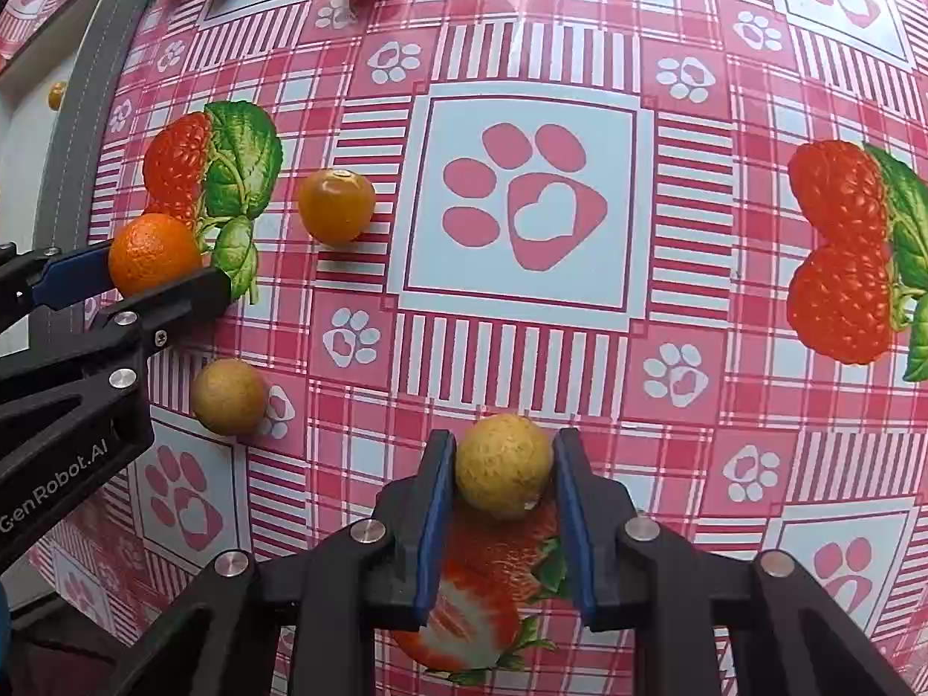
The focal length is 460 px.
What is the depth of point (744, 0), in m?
0.12
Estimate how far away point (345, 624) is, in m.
0.05
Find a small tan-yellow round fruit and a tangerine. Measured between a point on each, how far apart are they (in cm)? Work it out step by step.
Small tan-yellow round fruit: pixel (502, 457), depth: about 10.7 cm
Tangerine: pixel (151, 253), depth: about 11.5 cm
Difference in the image plane: about 12.7 cm
Depth difference = 11.5 - 10.7 = 0.8 cm
Total distance = sqrt(difference in the image plane^2 + depth difference^2) = sqrt(12.7^2 + 0.8^2) = 12.7 cm
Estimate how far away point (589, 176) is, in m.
0.13
